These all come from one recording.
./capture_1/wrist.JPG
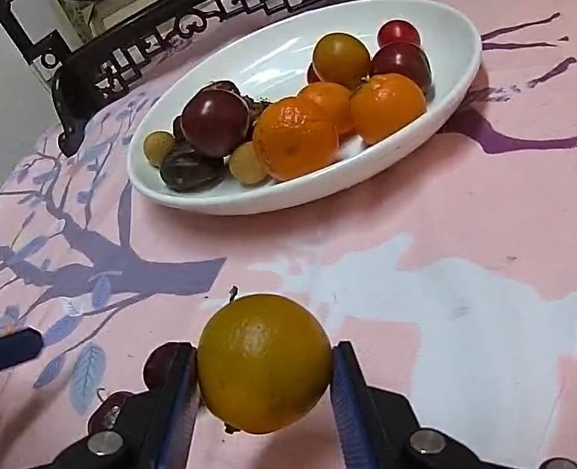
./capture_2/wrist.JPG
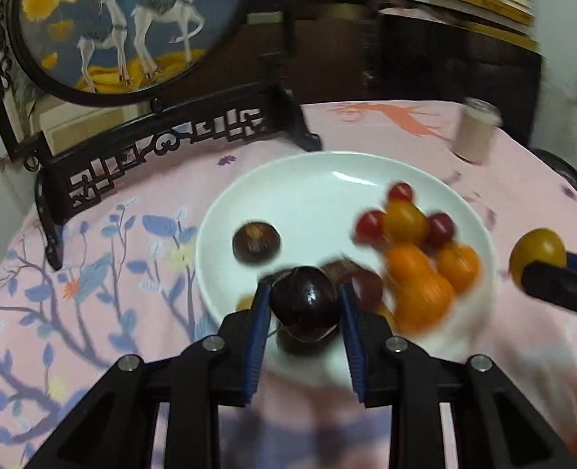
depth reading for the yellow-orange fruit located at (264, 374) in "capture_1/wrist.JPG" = 0.110 meters
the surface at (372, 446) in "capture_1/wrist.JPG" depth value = 0.080 meters
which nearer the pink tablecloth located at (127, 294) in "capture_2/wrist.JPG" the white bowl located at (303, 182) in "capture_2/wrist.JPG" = the pink tablecloth
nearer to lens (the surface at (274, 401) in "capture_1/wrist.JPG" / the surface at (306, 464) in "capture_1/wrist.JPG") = the surface at (274, 401) in "capture_1/wrist.JPG"
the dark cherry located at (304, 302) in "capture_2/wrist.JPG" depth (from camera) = 0.109 meters
